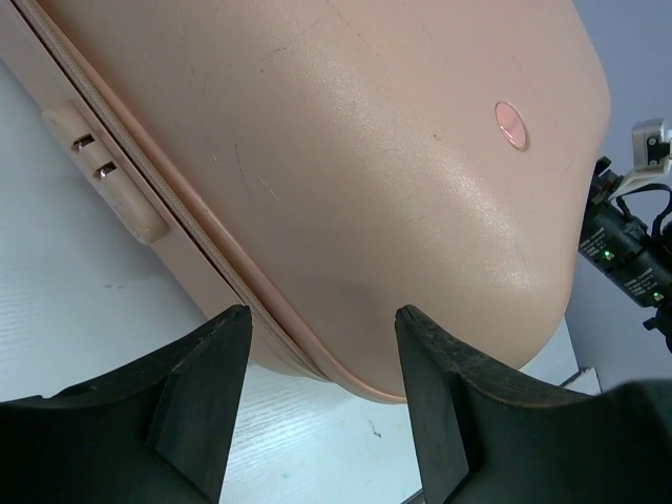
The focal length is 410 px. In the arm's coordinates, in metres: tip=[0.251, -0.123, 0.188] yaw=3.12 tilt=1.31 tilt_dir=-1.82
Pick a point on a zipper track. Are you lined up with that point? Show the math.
Zipper track: at (179, 210)
Where the gripper would land if lowered vertically: (270, 317)
Error right in the picture ~ -0.041 m
Error up in the picture ~ 0.042 m
Picture right, in the arm's axes = (cos(yaw), sin(yaw)) = (cos(3.12), sin(3.12)) = (-1.000, 0.022)
Picture up, in the arm's axes = (-sin(yaw), cos(yaw)) = (-0.022, -1.000)
Move = error right * picture right + error up * picture up = -0.041 * (-1.000, 0.022) + 0.042 * (-0.022, -1.000) = (0.040, -0.043) m
Target = tip + move = (0.251, -0.123) + (0.040, -0.043) = (0.291, -0.166) m
Distance to move = sqrt(0.040**2 + (-0.043)**2) = 0.059 m
Lined up (within 0.02 m)? 0.059 >= 0.02, so no
